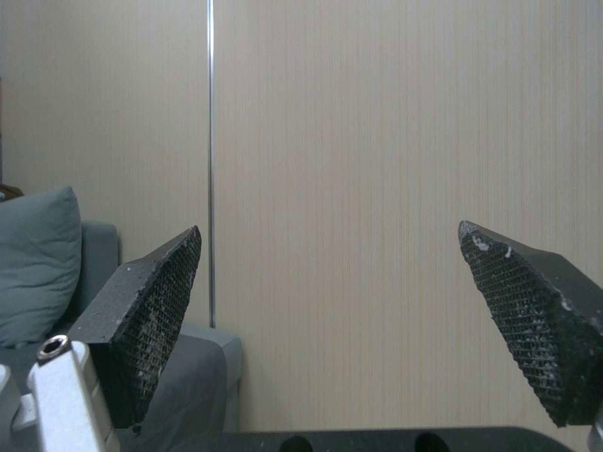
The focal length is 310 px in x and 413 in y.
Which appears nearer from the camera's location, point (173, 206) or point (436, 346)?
point (436, 346)

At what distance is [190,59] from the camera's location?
1017mm

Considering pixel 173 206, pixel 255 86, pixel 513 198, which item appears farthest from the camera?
pixel 173 206

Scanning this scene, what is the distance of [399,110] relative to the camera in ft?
2.556

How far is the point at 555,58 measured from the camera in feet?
2.073

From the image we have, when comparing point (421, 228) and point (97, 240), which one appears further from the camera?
point (97, 240)

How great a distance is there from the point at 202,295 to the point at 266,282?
27.2 cm

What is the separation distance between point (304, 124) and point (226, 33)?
1.093 ft

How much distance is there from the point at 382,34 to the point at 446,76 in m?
0.174

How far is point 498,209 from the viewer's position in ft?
2.368

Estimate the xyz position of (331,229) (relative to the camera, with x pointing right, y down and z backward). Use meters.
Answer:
(0.085, 0.004, -0.904)

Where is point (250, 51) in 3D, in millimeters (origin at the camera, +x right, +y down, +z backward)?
(-158, -399, -921)

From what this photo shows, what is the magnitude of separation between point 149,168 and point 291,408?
0.836m

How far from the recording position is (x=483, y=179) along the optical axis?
72.6cm

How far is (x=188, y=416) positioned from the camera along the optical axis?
77.9 cm

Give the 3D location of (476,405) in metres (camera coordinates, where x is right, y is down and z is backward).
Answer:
(0.452, 0.348, -0.791)

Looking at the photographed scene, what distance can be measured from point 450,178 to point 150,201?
1040mm

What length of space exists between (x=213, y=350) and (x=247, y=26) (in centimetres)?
73.7

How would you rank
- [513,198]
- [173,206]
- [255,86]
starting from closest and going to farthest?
1. [513,198]
2. [255,86]
3. [173,206]

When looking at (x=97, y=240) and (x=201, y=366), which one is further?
(x=97, y=240)

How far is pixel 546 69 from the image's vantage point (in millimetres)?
640

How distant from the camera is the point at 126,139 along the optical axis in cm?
118.3

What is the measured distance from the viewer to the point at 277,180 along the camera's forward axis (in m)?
0.963
